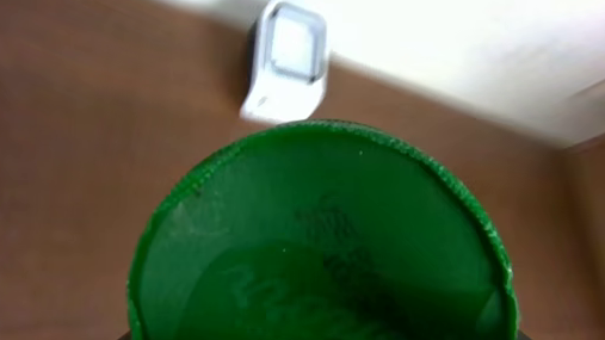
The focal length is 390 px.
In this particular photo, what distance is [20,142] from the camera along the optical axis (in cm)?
37.3

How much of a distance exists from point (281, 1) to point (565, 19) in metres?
0.41

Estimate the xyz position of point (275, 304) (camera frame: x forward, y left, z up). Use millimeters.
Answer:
(70, 5, -24)

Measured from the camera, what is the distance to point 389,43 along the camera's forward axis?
58.6cm

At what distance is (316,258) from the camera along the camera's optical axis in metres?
0.07

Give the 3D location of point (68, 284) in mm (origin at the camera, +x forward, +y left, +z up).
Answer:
(349, 206, -101)

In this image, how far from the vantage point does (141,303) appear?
0.224 ft

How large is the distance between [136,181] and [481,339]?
400 mm

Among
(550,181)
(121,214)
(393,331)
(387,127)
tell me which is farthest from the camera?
(550,181)

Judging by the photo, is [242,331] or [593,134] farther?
[593,134]

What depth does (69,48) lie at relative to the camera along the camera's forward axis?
0.43 metres

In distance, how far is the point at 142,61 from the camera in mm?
462

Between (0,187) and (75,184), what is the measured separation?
5.6 centimetres

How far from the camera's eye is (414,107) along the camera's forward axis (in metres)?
0.68

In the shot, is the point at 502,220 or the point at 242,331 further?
the point at 502,220

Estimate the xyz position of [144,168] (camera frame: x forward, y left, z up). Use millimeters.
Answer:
(418, 166, 1)

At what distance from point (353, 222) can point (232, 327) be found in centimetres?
2.9

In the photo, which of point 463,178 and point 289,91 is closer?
point 289,91

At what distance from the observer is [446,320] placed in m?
0.07

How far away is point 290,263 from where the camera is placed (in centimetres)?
7.0

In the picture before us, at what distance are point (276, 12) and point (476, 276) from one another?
45.7 centimetres

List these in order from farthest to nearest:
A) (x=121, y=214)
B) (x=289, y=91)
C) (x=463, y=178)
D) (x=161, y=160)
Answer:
(x=463, y=178) → (x=289, y=91) → (x=161, y=160) → (x=121, y=214)
